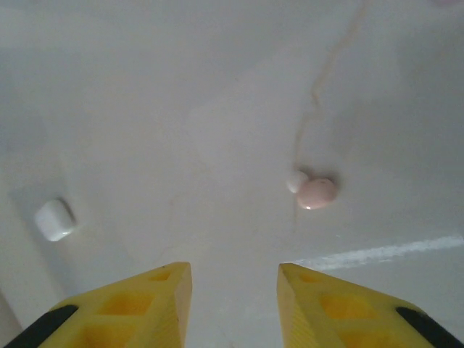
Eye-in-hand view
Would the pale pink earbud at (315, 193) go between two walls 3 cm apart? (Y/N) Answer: Y
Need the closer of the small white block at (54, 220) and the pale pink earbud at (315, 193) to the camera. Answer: The pale pink earbud is the nearer one.
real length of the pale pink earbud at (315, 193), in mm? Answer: I make the pale pink earbud at (315, 193) about 28 mm.
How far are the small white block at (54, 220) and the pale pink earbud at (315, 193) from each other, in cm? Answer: ~30.0 cm
